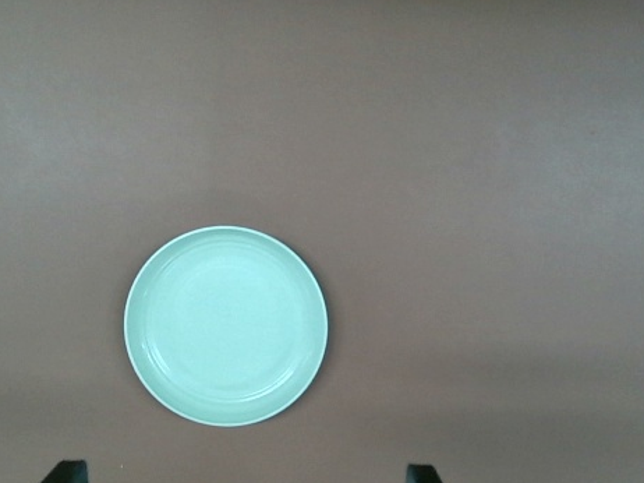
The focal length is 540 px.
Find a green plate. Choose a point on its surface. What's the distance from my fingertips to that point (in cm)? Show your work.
Where the fingertips would meet: pixel (252, 476), depth ≈ 16.4 cm
Green plate: pixel (226, 327), depth ≈ 54.9 cm
Ahead = object depth - fingertip depth = 54.9 - 16.4 = 38.5 cm
Right of the fingertips ≈ -5.2 cm
Down from the fingertips ≈ -1.2 cm
Straight-line distance = √(ahead² + right² + down²) = √(38.5² + (-5.2)² + (-1.2)²) = 38.9 cm
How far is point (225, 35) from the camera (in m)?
0.52
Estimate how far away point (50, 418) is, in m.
0.56
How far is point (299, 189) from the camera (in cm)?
53.8
